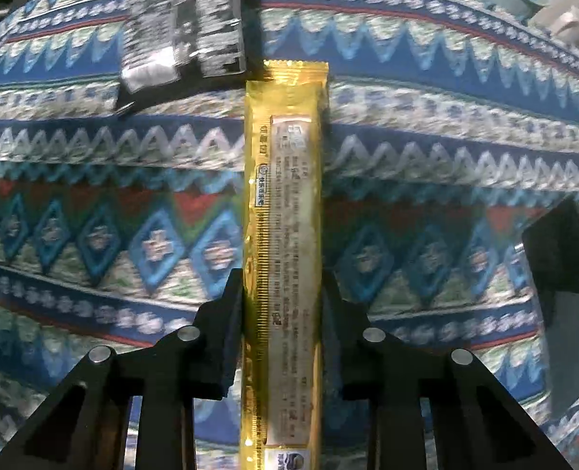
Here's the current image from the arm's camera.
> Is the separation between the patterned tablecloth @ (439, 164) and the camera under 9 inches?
yes
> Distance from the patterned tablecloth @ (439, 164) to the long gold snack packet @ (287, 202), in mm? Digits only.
104
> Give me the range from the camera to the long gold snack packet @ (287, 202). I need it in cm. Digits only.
10.9
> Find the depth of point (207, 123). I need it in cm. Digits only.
14.8
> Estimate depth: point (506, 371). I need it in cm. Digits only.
14.4
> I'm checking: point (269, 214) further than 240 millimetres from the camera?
no
